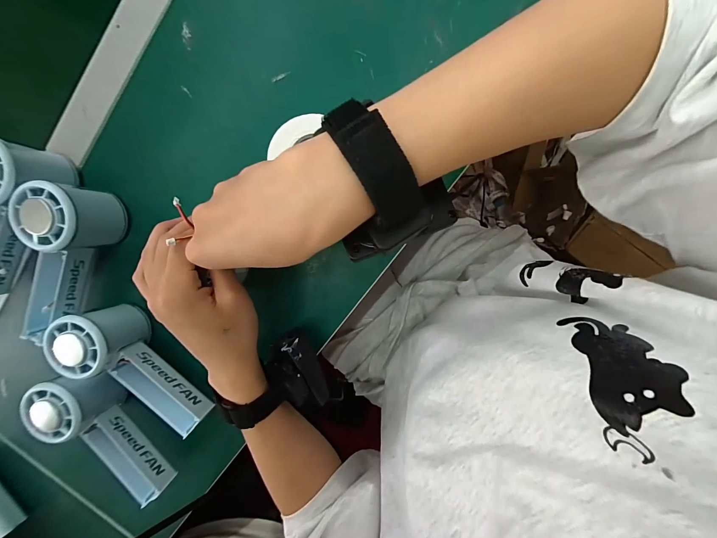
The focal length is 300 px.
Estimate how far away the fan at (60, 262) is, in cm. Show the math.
Endpoints: (39, 180), (39, 344)
Physical size: about 15.4 cm
Apparent size = 344 - 180 = 164 px
Depth = focal length * physical size / apparent size = 300 * 15.4 / 164 = 28.2 cm
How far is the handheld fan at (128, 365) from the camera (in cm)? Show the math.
Endpoints: (50, 322), (213, 407)
Physical size: about 17.3 cm
Apparent size = sqrt((213 - 50)^2 + (407 - 322)^2) = 184 px
Depth = focal length * physical size / apparent size = 300 * 17.3 / 184 = 28.2 cm
